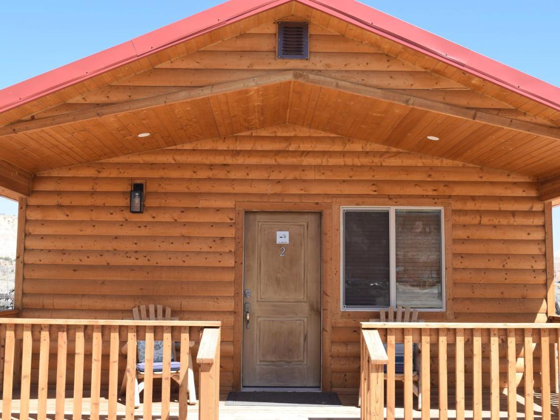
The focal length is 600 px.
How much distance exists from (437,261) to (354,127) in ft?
5.70

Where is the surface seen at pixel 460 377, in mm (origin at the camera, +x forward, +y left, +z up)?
(4551, -1365, -1272)

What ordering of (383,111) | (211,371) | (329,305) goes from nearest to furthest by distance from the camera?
(211,371), (383,111), (329,305)

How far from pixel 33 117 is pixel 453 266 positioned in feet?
14.4

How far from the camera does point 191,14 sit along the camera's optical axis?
4.55m

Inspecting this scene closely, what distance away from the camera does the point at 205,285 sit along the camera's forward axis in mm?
6368

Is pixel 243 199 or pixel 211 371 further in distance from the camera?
pixel 243 199

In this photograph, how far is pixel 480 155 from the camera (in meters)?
6.13

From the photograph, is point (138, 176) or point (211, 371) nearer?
point (211, 371)

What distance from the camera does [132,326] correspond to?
4.46 meters

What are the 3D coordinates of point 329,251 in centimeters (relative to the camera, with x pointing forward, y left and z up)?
(639, -53, -44)

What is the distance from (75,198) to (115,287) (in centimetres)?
105

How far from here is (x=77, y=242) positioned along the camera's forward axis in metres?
6.44

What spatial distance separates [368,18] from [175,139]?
2.52m

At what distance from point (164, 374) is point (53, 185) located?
9.85 feet

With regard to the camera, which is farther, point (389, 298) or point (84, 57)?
point (389, 298)

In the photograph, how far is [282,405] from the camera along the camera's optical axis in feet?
18.8

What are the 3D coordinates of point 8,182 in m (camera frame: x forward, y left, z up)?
(5.84, 2.63, 0.27)

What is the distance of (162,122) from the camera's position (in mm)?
5557

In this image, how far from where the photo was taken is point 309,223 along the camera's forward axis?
653cm

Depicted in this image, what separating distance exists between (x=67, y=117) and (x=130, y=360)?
6.46 feet

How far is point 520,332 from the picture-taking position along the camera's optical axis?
4572 mm

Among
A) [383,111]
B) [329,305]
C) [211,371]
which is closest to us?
[211,371]
